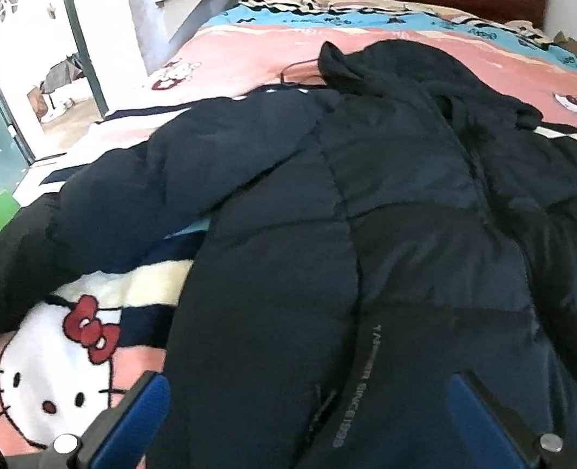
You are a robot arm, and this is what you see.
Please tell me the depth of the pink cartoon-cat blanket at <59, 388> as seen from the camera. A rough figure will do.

19 centimeters

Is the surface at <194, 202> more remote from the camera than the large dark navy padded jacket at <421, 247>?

Yes

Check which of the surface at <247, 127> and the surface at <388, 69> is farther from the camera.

The surface at <388, 69>

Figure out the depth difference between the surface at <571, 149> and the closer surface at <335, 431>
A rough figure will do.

20 centimeters

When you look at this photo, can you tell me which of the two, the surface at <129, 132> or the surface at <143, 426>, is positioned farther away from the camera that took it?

The surface at <129, 132>

